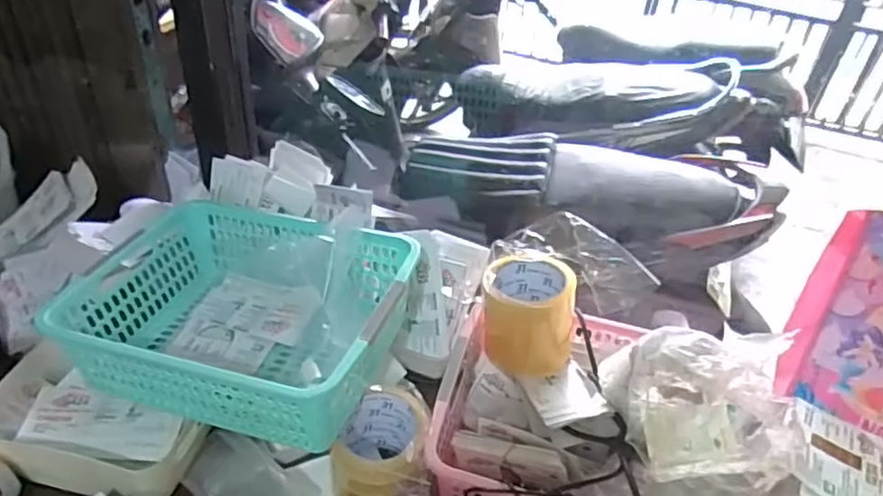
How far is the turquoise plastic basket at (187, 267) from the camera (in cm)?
68.3
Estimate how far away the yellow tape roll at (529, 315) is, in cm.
68.6
